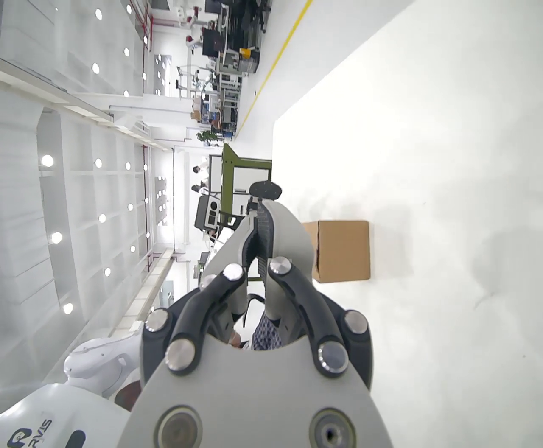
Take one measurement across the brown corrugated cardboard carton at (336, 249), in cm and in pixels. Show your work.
Actual span ≈ 8.4 cm
Opposite edges: (336, 220), (338, 281)
Span in the image = √((338 - 336)² + (281 - 220)²) = 61 px
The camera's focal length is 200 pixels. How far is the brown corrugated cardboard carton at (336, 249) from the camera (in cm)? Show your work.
Distance from the camera = focal length · actual span / span in the image = 200 · 8.4 / 61 = 27.5 cm
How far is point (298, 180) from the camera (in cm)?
51.4
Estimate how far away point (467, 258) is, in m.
0.160
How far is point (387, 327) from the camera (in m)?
0.245
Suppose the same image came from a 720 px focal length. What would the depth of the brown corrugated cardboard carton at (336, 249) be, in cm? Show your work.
Distance from the camera = focal length · actual span / span in the image = 720 · 8.4 / 61 = 99.1 cm
